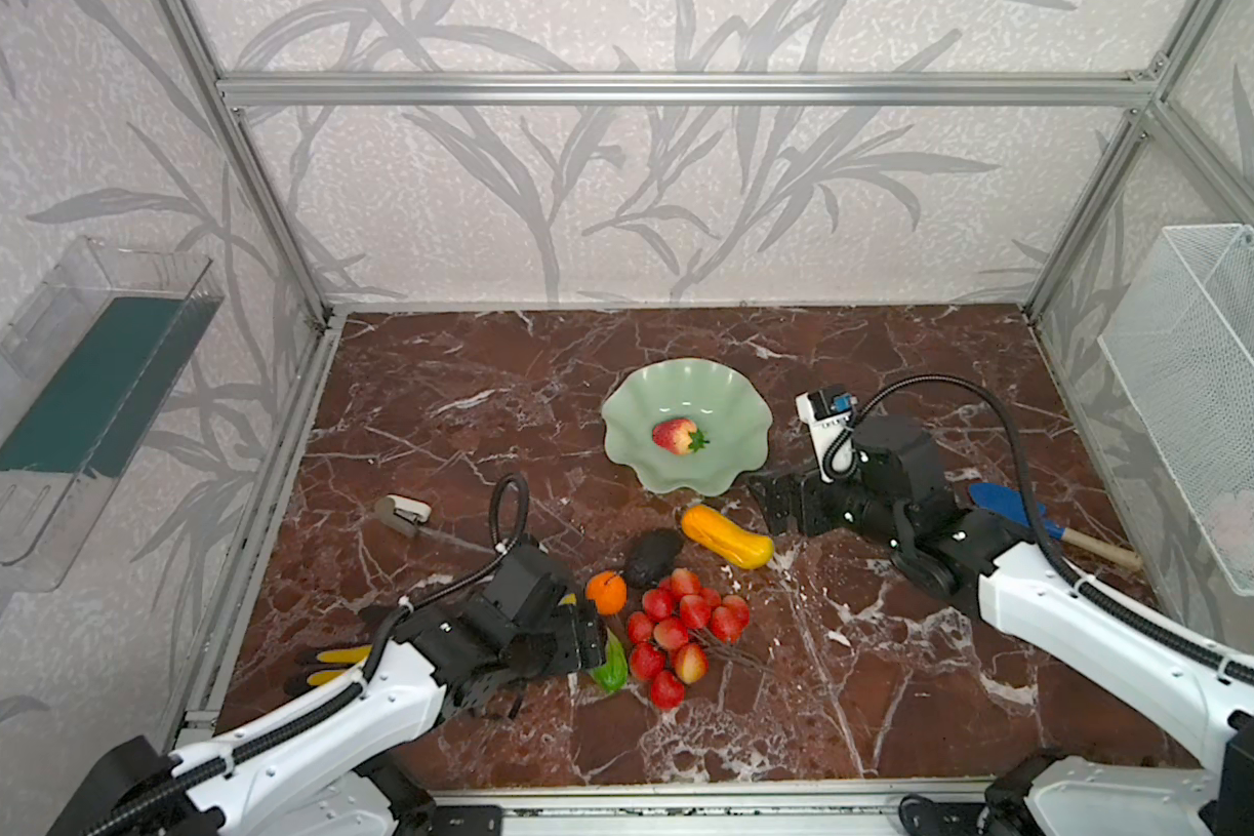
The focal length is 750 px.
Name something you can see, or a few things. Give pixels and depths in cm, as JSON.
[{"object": "green yellow fake mango", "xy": [609, 675], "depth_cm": 82.9}, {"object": "small fake orange", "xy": [607, 589], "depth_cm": 90.0}, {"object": "red peach with leaf", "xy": [681, 437], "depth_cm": 102.9}, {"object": "red fake grape bunch", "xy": [676, 623], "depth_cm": 83.9}, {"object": "yellow orange fake mango", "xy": [750, 551], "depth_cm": 92.4}, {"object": "dark fake avocado", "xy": [651, 555], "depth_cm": 91.5}]
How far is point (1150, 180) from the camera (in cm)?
101.8
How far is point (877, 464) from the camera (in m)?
0.645
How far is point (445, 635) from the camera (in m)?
0.612
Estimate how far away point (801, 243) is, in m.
1.194
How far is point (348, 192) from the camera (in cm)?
109.6
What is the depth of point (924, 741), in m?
0.824
